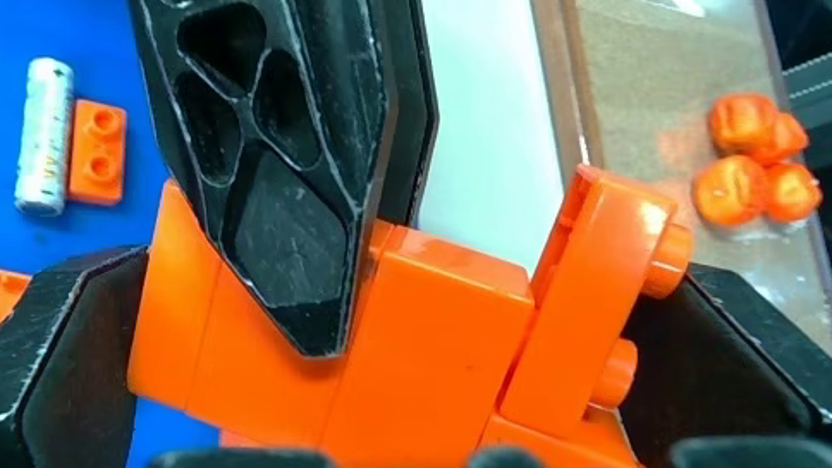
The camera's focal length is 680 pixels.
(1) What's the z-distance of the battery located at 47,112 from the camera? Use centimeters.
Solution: 20.1 centimeters, roughly.
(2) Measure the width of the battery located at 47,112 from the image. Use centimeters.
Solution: 1.3 centimeters or so.
